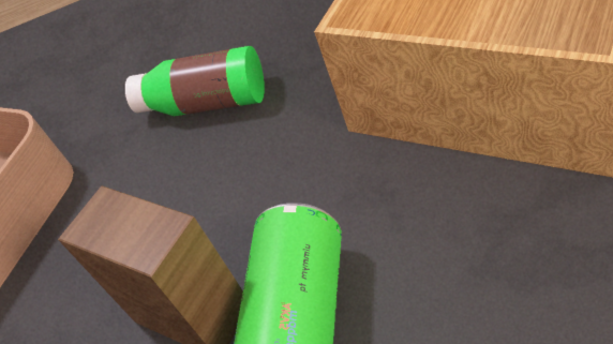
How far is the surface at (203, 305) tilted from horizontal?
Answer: 90 degrees
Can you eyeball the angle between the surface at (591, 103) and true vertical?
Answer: 0 degrees
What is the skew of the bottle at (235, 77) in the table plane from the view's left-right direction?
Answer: 4 degrees
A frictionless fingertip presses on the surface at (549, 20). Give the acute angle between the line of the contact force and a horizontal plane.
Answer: 90 degrees
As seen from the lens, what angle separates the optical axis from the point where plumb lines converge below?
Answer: 43 degrees
